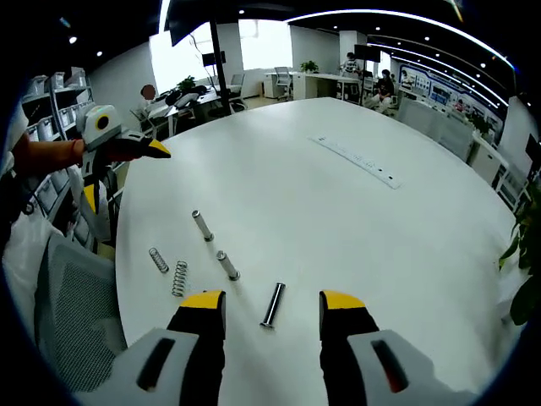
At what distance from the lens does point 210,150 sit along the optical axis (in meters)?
0.486

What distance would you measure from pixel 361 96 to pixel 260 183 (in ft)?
12.980

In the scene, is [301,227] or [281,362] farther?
[301,227]

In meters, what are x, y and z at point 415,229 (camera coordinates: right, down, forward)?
(0.255, 0.035, 0.245)

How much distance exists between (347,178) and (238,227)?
24.2 centimetres

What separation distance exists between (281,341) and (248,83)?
518.1 centimetres

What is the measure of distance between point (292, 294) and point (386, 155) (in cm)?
45.2

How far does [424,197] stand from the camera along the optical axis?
0.296 m

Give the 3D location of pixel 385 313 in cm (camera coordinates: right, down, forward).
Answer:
(14.2, 13.1, 16.5)

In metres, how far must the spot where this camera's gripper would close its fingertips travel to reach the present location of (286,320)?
0.087

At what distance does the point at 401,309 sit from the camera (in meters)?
0.163

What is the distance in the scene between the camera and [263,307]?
192 millimetres

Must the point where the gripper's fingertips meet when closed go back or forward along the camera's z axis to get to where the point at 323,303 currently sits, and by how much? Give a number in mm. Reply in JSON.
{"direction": "back", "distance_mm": 38}

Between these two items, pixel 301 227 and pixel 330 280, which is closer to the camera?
pixel 330 280

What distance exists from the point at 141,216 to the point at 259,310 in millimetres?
321

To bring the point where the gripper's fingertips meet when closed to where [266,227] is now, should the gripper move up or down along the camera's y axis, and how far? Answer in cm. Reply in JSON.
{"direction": "up", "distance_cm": 3.4}

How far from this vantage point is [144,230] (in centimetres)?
28.7

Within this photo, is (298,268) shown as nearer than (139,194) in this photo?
Yes

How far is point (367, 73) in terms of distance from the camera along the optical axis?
246.3 cm

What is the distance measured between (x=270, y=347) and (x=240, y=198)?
25.2 cm

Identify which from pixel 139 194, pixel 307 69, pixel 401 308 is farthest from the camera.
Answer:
pixel 307 69

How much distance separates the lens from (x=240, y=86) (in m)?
1.856

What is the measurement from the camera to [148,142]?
0.792 feet

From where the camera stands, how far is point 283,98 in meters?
3.872

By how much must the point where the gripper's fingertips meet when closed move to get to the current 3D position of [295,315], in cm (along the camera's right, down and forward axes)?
(2.2, 6.3, 5.7)

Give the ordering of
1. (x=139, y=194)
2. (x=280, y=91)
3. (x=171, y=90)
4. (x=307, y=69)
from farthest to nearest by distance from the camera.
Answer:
(x=280, y=91)
(x=307, y=69)
(x=171, y=90)
(x=139, y=194)

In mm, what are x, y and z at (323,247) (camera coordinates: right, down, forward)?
(71, 54, 245)
